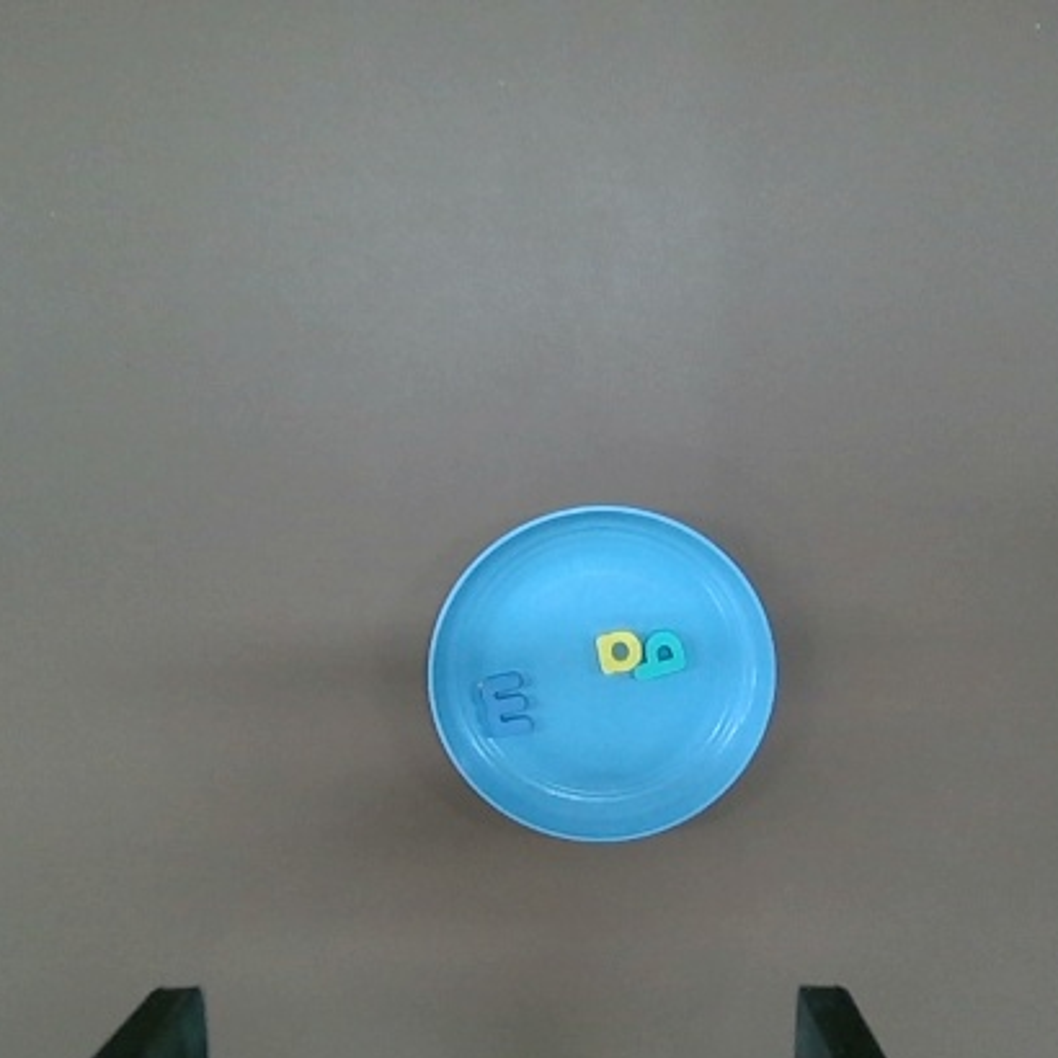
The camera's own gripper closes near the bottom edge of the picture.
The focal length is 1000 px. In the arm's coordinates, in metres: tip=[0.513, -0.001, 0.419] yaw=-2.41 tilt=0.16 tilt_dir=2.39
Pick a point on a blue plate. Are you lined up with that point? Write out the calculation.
Blue plate: pixel (602, 669)
Going straight down, the gripper lands at: (538, 562)
Error right in the image ≈ 0.036 m
Error up in the image ≈ -0.065 m
Image right, in the arm's axes = (cos(yaw), sin(yaw)) = (cos(-2.41), sin(-2.41)) = (-0.744, -0.668)
Image up, in the arm's axes = (-sin(yaw), cos(yaw)) = (0.668, -0.744)
Move = error right · image right + error up · image up = 0.036 · (-0.744, -0.668) + (-0.065) · (0.668, -0.744) = (-0.070, 0.024) m
Goal = tip + move = (0.513, -0.001) + (-0.070, 0.024) = (0.443, 0.023) m
Length of the move = √((-0.070)² + 0.024²) = 0.074 m
Lined up (within 0.02 m)? 0.074 ≥ 0.02, so no
